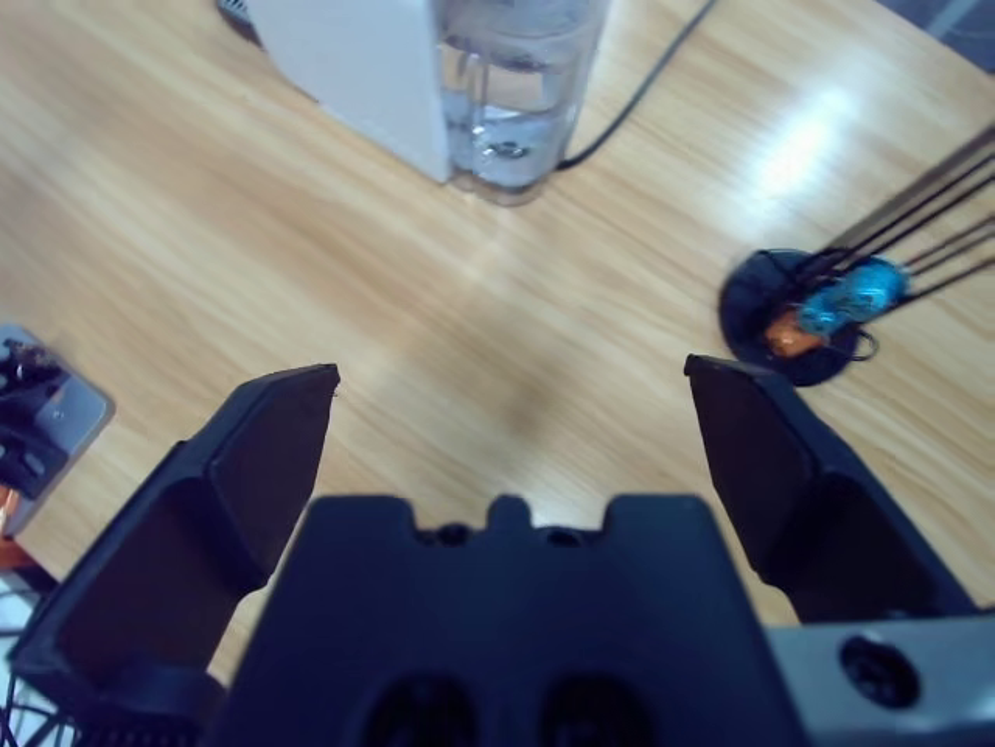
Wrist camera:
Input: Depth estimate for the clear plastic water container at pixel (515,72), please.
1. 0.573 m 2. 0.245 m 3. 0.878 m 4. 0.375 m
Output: 2.
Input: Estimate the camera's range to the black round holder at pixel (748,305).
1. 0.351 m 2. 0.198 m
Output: 1.
